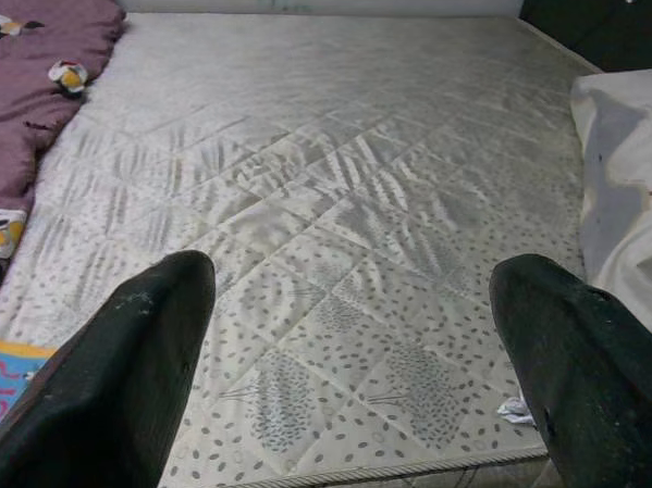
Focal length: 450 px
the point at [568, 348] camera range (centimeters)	7.0
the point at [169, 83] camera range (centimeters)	90.4
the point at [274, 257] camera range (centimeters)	55.8
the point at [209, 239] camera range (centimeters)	57.8
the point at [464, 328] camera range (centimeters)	49.1
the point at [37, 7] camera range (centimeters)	100.9
